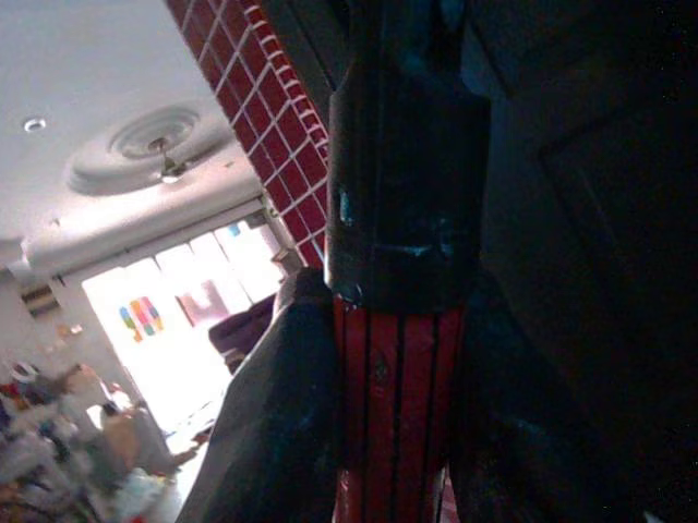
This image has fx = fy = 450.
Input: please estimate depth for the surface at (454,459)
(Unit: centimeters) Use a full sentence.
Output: Relative to the camera, the surface at (454,459) sits at a depth of 6.7 centimeters.
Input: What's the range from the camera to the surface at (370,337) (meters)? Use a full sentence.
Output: The z-distance from the camera to the surface at (370,337) is 0.062 meters.
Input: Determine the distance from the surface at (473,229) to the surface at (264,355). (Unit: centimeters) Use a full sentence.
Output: The distance of the surface at (473,229) from the surface at (264,355) is about 3.4 centimeters.
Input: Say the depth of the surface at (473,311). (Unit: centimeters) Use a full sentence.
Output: Measured from the camera, the surface at (473,311) is 6.8 centimeters away.
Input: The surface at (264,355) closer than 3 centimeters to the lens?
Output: no
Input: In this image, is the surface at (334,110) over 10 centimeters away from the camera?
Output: no
